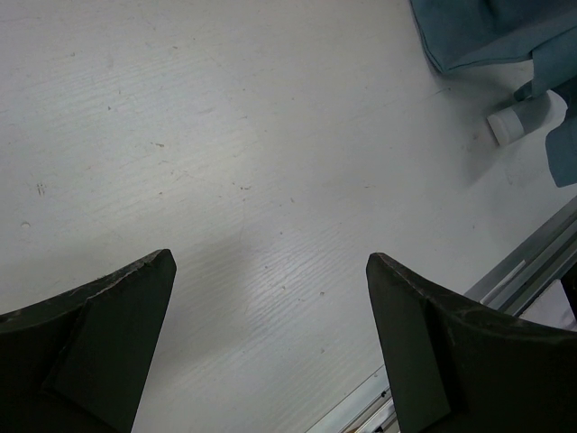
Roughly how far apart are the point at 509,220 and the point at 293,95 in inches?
8.98

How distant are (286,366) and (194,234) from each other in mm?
102

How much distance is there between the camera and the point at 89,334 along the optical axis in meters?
0.088

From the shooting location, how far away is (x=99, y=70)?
0.202m

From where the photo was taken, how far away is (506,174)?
12.68 inches

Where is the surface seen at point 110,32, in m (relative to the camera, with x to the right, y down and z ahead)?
(-0.101, -0.110, 0.207)

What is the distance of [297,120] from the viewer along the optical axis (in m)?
0.247

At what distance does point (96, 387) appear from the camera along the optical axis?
9.1cm

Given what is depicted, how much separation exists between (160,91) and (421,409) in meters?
0.208

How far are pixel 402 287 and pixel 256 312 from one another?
5.16 inches

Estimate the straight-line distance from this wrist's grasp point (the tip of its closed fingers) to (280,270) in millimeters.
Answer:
82

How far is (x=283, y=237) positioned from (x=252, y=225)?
0.022 m

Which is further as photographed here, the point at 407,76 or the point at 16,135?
the point at 407,76

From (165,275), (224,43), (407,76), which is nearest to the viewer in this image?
(165,275)

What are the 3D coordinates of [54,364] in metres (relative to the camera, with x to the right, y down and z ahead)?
(-0.049, 0.031, 0.075)

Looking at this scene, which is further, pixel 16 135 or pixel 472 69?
pixel 472 69

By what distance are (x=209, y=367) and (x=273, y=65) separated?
20.1cm

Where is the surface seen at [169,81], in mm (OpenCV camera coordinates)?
(-69, -85, 217)

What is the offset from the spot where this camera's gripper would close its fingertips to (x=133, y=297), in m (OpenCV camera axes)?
(-0.042, 0.008, -0.036)

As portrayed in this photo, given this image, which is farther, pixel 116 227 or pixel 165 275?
pixel 116 227

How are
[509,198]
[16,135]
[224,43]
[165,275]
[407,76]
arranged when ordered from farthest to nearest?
1. [509,198]
2. [407,76]
3. [224,43]
4. [16,135]
5. [165,275]

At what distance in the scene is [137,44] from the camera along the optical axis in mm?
212

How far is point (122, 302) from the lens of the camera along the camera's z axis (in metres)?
0.105

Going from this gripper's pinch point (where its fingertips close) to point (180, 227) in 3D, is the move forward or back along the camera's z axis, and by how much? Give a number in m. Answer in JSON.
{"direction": "forward", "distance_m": 0.060}

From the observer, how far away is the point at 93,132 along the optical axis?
19.7 centimetres

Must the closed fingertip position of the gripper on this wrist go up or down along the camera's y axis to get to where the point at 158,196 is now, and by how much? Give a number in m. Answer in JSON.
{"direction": "up", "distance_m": 0.031}

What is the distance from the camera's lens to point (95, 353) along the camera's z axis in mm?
91
